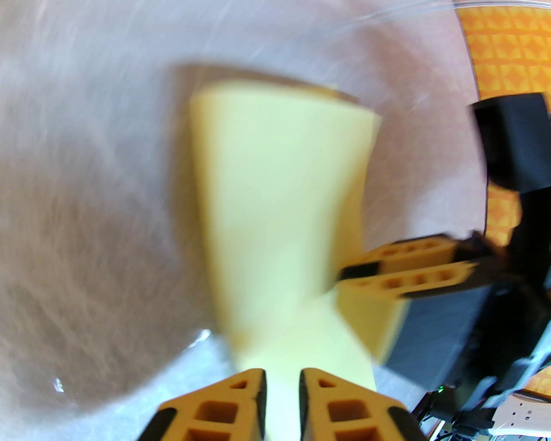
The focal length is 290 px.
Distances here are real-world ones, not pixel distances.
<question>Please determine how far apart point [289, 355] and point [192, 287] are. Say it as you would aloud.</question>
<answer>seven centimetres</answer>
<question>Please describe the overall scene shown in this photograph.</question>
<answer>A blurry, pale yellow, flexible piece of material that appears folded or curved lies on a shiny, greyish surface. A black and orange gripper reaches in from the right and is at the edge of the yellow material, while two orange and black fingers are visible at the bottom edge. An orange patterned area can be seen at the upper right.</answer>
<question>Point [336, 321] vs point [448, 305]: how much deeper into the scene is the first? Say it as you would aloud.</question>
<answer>six centimetres</answer>
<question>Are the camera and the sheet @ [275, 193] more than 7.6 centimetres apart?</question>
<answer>yep</answer>
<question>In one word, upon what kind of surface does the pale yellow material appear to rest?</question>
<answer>Table</answer>
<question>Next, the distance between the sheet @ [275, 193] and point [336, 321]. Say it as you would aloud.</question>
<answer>eight centimetres</answer>
